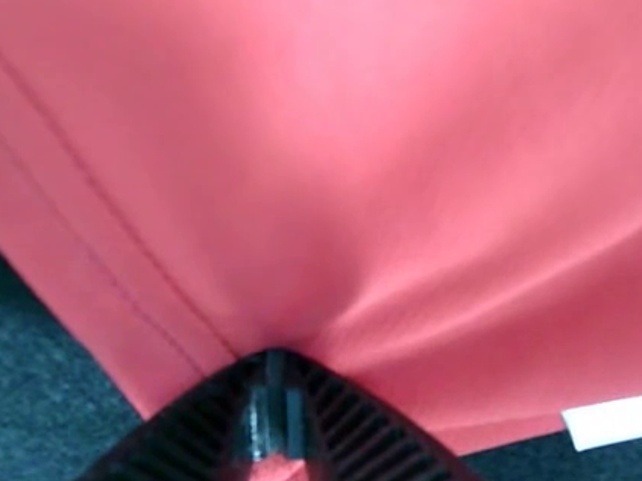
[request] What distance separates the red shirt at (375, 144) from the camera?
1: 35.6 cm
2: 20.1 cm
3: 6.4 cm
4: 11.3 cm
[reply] 4: 11.3 cm
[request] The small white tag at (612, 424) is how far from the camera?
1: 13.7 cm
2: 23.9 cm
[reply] 1: 13.7 cm
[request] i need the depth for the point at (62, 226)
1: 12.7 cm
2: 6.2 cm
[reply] 1: 12.7 cm
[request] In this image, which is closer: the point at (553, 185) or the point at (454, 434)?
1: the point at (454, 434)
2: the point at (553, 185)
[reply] 2: the point at (553, 185)
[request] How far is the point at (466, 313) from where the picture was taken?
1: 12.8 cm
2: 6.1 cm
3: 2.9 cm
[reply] 1: 12.8 cm
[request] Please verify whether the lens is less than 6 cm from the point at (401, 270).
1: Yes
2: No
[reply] 2: No
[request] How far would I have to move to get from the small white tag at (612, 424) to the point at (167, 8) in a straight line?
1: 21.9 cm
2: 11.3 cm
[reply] 2: 11.3 cm
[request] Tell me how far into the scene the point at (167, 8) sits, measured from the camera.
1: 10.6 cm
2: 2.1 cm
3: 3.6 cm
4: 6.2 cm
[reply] 1: 10.6 cm
